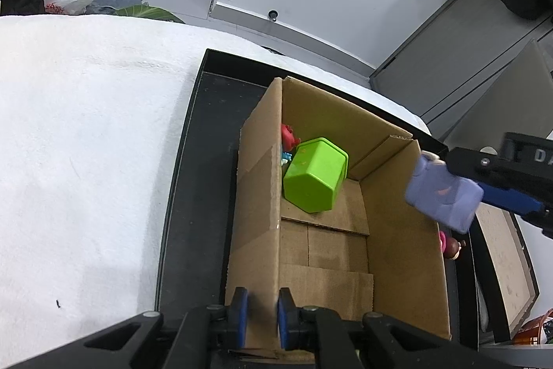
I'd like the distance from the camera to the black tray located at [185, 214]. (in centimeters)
24.1 centimeters
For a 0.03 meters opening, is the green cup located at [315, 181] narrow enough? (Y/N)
N
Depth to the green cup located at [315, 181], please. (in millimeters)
244 millimeters
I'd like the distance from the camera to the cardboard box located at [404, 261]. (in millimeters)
248 millimeters
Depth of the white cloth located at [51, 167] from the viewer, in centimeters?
20.5 centimeters
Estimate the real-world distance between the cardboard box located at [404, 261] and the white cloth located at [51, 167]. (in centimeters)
33.1 centimeters
